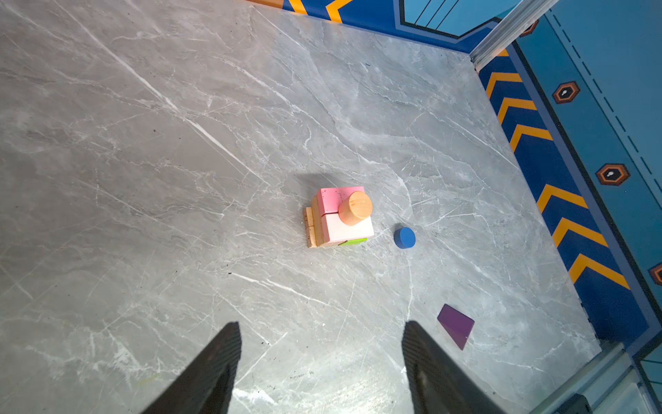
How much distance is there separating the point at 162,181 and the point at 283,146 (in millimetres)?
158

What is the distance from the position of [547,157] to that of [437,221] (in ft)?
1.394

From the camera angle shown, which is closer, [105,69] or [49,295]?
[49,295]

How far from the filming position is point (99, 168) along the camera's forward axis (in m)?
0.253

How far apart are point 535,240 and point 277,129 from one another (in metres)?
0.574

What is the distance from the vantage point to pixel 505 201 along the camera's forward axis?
0.501 meters

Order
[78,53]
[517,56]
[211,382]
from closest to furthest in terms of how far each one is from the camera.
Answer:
[211,382] → [78,53] → [517,56]

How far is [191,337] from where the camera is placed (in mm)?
237

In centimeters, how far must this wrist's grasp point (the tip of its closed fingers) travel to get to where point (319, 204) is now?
19.7

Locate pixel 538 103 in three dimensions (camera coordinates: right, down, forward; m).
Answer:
(0.549, -0.238, 0.590)

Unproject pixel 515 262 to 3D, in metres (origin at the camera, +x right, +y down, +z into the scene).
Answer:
(0.376, 0.108, 0.451)

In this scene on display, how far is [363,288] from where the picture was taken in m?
0.321

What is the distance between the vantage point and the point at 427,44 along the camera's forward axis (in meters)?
0.624

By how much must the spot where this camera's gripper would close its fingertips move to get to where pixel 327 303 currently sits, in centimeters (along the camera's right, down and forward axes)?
(0.7, 6.9, 20.3)

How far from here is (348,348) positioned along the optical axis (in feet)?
0.949

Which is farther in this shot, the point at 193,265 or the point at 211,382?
the point at 193,265

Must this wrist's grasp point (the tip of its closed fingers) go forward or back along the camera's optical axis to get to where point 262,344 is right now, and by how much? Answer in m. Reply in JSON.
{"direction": "forward", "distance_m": 0.163}

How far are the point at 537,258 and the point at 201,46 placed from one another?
719 millimetres

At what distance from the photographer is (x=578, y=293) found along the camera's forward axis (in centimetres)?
53.5

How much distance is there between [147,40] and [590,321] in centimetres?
97.1

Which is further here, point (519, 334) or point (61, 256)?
point (519, 334)

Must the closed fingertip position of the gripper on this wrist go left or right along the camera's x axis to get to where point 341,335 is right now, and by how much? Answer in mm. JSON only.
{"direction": "right", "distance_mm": 24}

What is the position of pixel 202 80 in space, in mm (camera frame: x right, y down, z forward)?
(-170, -163, 330)

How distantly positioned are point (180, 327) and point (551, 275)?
666 mm

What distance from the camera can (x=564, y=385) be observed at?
400 mm

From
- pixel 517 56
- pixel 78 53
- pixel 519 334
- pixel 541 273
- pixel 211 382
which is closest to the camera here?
pixel 211 382

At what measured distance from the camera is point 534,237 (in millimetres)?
499
